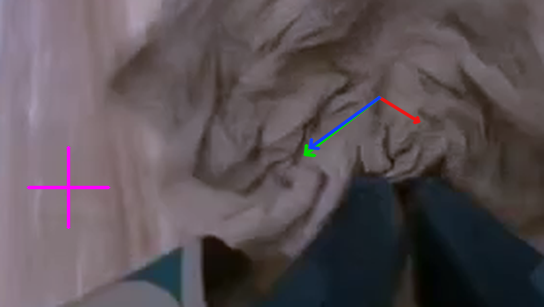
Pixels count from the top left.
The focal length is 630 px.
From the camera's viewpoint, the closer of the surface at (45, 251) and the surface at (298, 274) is the surface at (298, 274).
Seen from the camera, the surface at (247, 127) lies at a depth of 14.7 cm.
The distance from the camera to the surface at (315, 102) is 14.0 cm.
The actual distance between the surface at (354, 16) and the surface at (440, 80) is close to 2.7 cm.
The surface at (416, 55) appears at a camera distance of 13.1 cm.
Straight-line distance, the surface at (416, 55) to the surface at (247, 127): 4.2 cm.
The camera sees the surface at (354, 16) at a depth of 14.0 cm.
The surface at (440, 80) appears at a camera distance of 12.6 cm.
